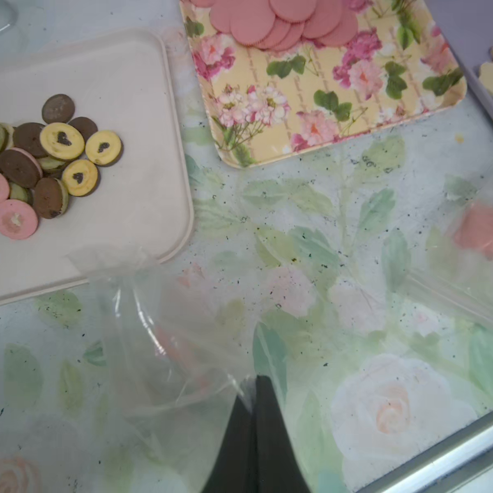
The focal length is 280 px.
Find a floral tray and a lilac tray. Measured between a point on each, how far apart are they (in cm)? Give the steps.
Floral tray: pixel (289, 101), depth ~ 25.8 cm
Lilac tray: pixel (478, 24), depth ~ 27.0 cm
Difference across the image ~ 20.2 cm
Depth difference = 27.0 - 25.8 = 1.2 cm
Distance = sqrt(difference across the image**2 + depth difference**2) = sqrt(20.2**2 + 1.2**2) = 20.2 cm
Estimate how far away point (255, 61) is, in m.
0.271
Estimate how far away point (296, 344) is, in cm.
20.9
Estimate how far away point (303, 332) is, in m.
0.211
